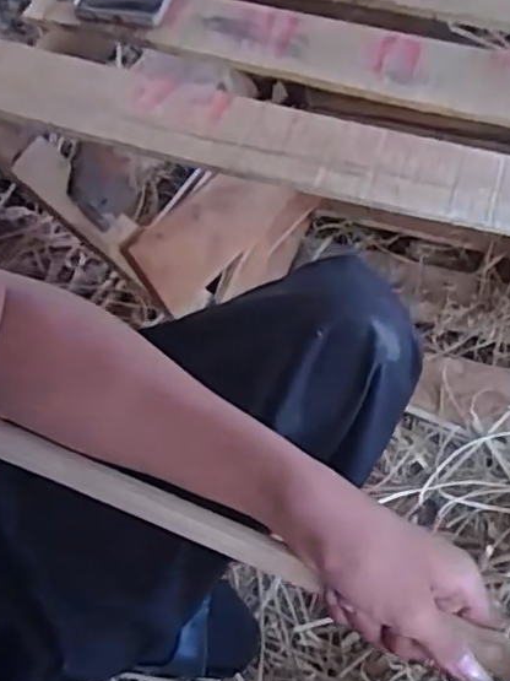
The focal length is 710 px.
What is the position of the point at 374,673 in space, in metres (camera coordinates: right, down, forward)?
(0.113, 0.314, 0.630)

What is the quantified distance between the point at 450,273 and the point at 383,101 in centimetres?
30.2

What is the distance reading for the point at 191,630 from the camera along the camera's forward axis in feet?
2.054

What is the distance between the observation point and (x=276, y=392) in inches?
16.07

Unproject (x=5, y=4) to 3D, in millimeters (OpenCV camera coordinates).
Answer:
(-344, -467, 1092)

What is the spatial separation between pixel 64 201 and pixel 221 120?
0.177m

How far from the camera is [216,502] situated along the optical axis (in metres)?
0.398

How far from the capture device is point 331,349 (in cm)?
40.8

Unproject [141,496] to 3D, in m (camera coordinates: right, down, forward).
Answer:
(-0.063, 0.090, 0.404)

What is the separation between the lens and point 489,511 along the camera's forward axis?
2.337ft

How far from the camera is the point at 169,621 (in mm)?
454

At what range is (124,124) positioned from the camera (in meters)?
0.576

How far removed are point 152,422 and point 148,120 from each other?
0.285 m

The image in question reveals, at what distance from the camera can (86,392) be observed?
39.9 cm

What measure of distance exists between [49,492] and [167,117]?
306 mm

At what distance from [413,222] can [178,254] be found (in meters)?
0.299

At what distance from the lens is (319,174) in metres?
0.545

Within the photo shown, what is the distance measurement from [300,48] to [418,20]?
0.112 m
